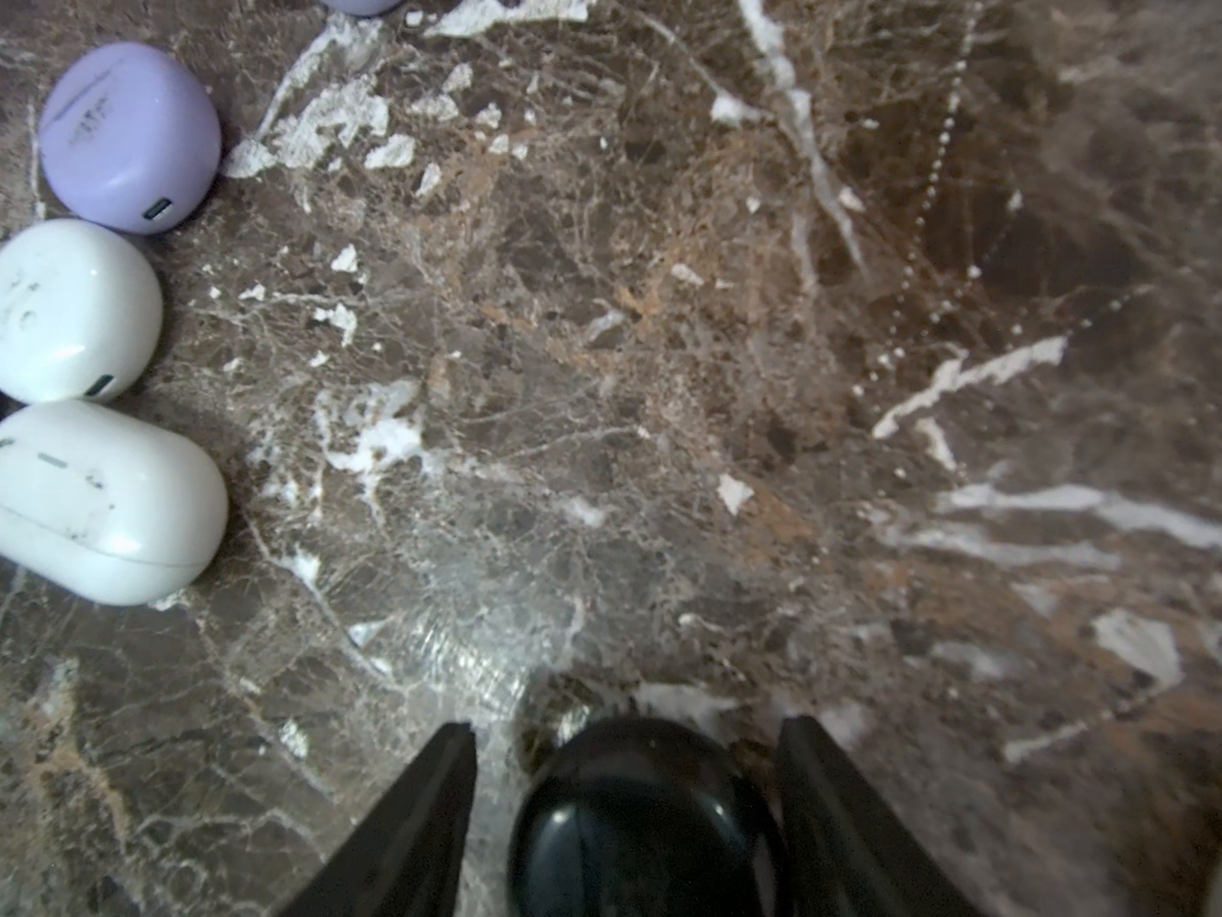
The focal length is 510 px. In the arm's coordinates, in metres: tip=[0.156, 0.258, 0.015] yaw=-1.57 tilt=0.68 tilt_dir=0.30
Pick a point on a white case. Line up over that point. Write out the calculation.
White case: pixel (98, 498)
Going straight down, the gripper lands at: (622, 752)
Gap right in the picture ≈ -0.117 m
Gap up in the picture ≈ 0.044 m
Picture right, in the arm's axes = (cos(yaw), sin(yaw)) = (cos(-1.57), sin(-1.57)) = (0.001, -1.000)
Picture up, in the arm's axes = (-sin(yaw), cos(yaw)) = (1.000, 0.001)
Move = gap right × picture right + gap up × picture up = -0.117 × (0.001, -1.000) + 0.044 × (1.000, 0.001) = (0.044, 0.117) m
Goal = tip + move = (0.156, 0.258) + (0.044, 0.117) = (0.200, 0.375) m
Distance to move = √(0.044² + 0.117²) = 0.125 m
Already lined up (within 0.02 m)? 0.125 ≥ 0.02, so no
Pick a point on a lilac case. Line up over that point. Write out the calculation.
Lilac case: pixel (129, 122)
Going straight down, the gripper lands at: (622, 752)
Gap right in the picture ≈ -0.133 m
Gap up in the picture ≈ 0.138 m
Picture right, in the arm's axes = (cos(yaw), sin(yaw)) = (cos(-1.57), sin(-1.57)) = (0.001, -1.000)
Picture up, in the arm's axes = (-sin(yaw), cos(yaw)) = (1.000, 0.001)
Move = gap right × picture right + gap up × picture up = -0.133 × (0.001, -1.000) + 0.138 × (1.000, 0.001) = (0.138, 0.133) m
Goal = tip + move = (0.156, 0.258) + (0.138, 0.133) = (0.294, 0.391) m
Distance to move = √(0.138² + 0.133²) = 0.192 m
Already lined up (within 0.02 m)? 0.192 ≥ 0.02, so no
